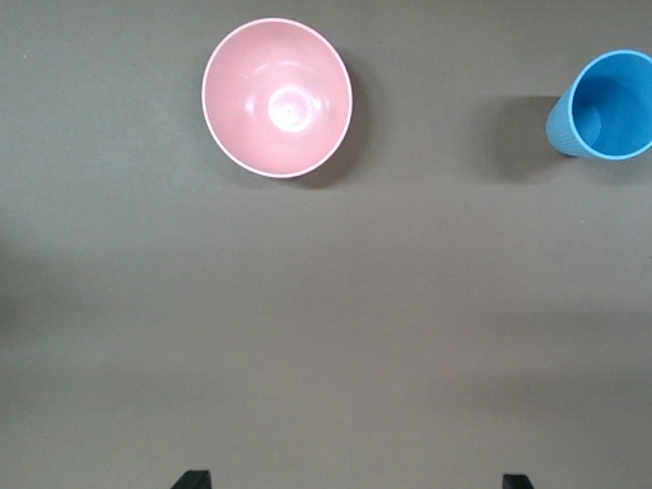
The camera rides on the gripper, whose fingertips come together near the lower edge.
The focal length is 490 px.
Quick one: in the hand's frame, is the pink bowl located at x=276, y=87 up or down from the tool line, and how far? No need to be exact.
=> 23 centimetres up
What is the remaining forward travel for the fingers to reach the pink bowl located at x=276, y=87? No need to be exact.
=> Around 34 centimetres
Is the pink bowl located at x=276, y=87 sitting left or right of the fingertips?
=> Left
